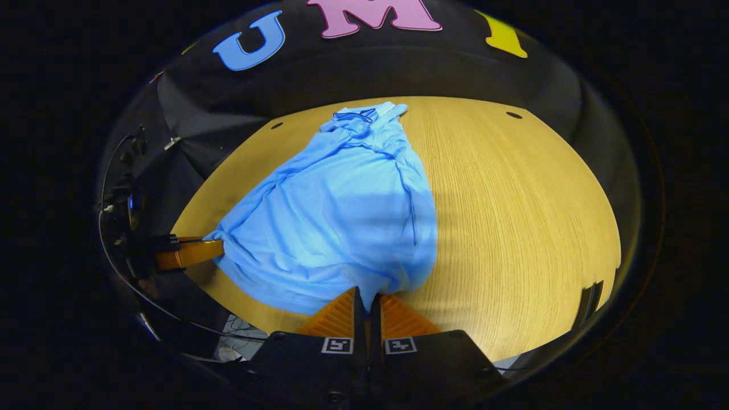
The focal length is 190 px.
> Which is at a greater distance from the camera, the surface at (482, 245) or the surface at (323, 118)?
surface at (323, 118)
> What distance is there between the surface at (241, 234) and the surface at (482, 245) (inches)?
12.1
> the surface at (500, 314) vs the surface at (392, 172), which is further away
surface at (392, 172)
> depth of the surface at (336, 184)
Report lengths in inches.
9.8
